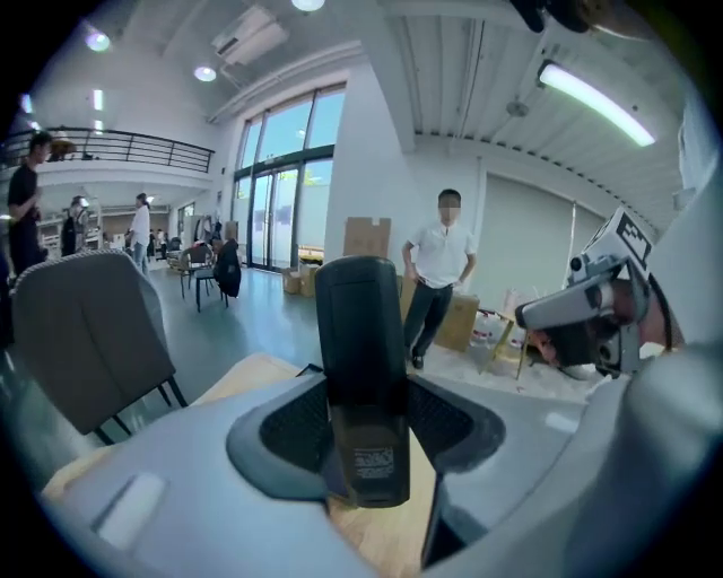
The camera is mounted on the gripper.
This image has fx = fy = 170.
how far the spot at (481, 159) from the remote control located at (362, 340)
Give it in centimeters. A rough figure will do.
I get 296 cm.
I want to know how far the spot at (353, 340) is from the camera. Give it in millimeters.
It's about 96 mm away.
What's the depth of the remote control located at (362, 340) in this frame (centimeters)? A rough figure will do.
About 10 cm.
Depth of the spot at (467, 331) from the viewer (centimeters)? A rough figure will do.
191 cm, roughly.
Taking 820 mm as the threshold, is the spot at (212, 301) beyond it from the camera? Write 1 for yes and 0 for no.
1
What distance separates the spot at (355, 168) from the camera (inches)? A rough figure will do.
About 90 in.
